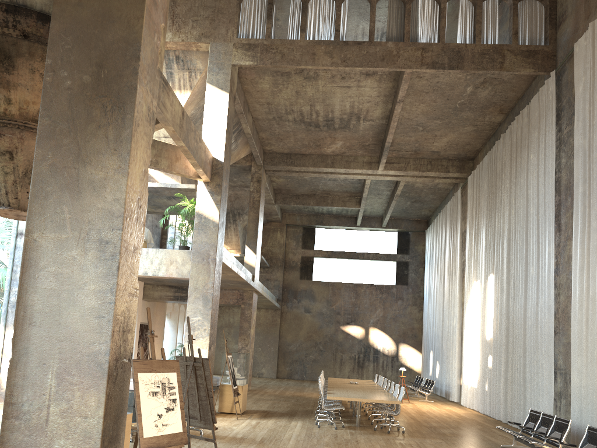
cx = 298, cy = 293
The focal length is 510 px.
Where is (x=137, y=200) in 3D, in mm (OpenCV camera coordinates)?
(-1843, -1055, 5857)

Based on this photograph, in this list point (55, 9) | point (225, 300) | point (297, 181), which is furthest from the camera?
point (297, 181)

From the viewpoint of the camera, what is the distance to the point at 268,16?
514 inches

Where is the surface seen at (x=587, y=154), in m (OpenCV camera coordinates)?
(5.73, -2.75, 10.17)

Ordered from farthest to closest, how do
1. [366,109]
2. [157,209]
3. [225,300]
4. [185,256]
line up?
[225,300] → [157,209] → [366,109] → [185,256]

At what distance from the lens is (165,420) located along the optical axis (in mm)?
5506

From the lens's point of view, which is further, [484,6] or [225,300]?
[225,300]

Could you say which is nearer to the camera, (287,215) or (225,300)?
(225,300)

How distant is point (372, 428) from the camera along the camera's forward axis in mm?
12031

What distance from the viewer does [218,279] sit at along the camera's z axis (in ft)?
42.2

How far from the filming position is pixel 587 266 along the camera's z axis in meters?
9.95

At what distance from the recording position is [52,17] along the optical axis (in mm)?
5842

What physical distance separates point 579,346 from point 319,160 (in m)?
12.7

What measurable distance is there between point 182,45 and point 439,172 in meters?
10.8

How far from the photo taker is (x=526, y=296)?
43.0ft

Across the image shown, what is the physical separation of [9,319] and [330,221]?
19.4 m

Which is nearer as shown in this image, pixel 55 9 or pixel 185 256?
pixel 55 9

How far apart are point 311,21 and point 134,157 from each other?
31.7ft

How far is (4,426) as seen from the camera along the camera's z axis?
5.36m

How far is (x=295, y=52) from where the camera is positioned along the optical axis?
12.9 meters

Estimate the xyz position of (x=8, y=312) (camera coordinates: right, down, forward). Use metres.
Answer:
(-7.14, 0.47, 12.62)

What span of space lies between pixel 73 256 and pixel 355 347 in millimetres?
24017

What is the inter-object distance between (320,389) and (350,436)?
1360 mm
